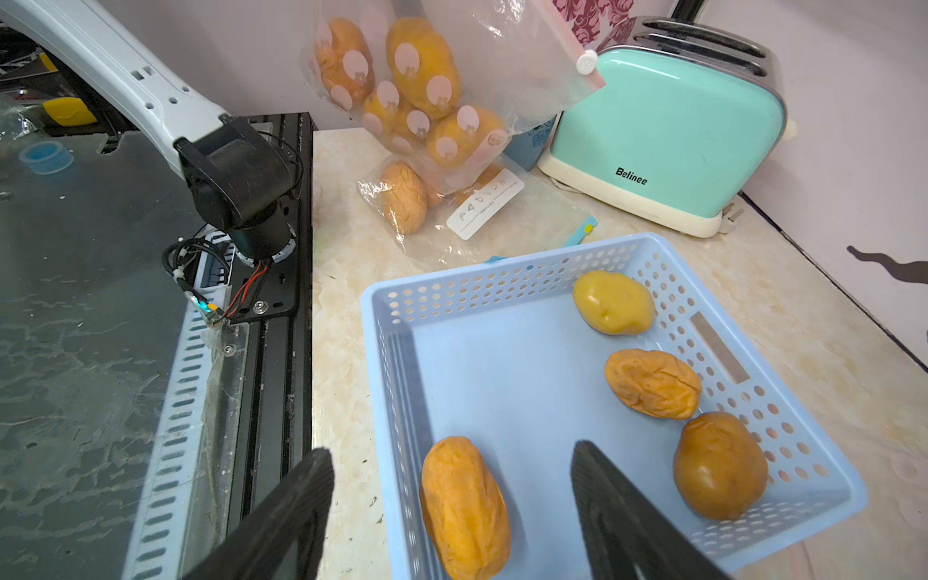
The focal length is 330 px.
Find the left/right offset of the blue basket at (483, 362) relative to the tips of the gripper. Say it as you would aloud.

right by three centimetres

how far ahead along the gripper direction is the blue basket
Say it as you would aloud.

twenty-two centimetres

